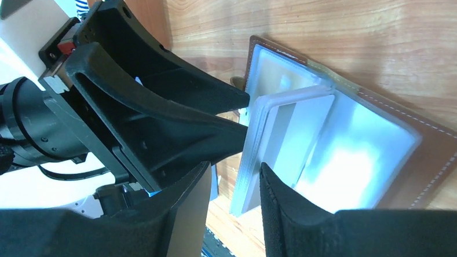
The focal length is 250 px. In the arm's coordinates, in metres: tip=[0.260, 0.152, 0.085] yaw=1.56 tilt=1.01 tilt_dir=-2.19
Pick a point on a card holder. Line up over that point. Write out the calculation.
Card holder: at (389, 138)
Where the gripper would land: (238, 165)
Offset right in the picture ≈ 0.058 m
Offset up in the picture ≈ 0.021 m
Picture right, in the arm's axes = (cos(yaw), sin(yaw)) = (cos(1.56), sin(1.56)) = (0.011, 1.000)
Picture up, in the arm's axes = (-sin(yaw), cos(yaw)) = (-1.000, 0.011)
Move = offset right × picture right + offset up × picture up = 0.058 × (0.011, 1.000) + 0.021 × (-1.000, 0.011) = (-0.020, 0.058) m
Goal = tip + move = (0.260, 0.152) + (-0.020, 0.058) = (0.240, 0.210) m
Length of the move = √((-0.020)² + 0.058²) = 0.061 m
Lined up before moving (within 0.02 m)? 0.061 ≥ 0.02, so no
